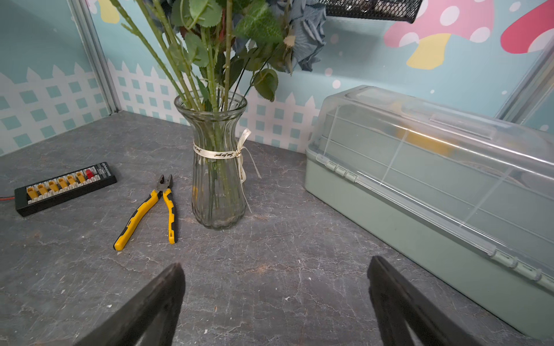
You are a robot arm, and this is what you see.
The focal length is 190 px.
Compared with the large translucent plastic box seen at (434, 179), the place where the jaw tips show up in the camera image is lower.
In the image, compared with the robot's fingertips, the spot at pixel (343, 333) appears lower.
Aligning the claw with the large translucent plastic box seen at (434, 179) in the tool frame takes 0.23 m to the right and 0.05 m down.
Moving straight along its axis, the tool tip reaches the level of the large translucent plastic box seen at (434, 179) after 0.18 m.
